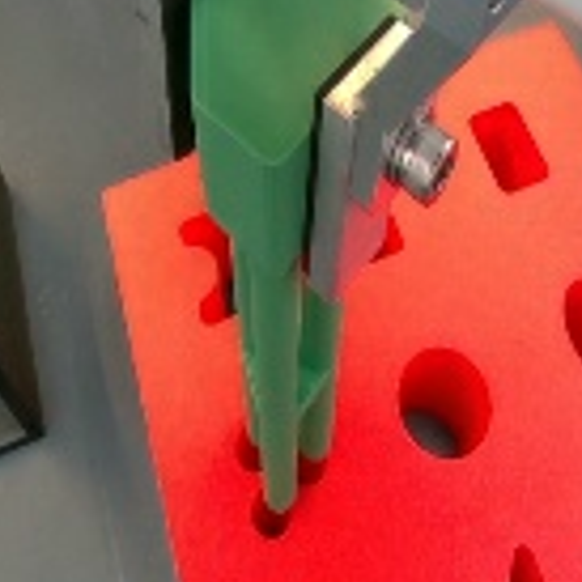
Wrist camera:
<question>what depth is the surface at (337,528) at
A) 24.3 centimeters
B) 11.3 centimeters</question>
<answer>A</answer>
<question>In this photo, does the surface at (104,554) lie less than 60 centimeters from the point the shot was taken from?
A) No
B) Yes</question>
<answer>B</answer>
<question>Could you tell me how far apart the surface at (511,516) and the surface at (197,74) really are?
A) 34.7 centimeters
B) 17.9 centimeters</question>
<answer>B</answer>
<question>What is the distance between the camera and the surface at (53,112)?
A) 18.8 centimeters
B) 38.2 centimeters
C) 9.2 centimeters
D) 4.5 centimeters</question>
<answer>B</answer>
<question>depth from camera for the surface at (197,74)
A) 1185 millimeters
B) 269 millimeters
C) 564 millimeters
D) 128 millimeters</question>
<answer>D</answer>
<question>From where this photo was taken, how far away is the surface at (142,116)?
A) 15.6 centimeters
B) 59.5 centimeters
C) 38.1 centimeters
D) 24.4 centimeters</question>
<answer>C</answer>
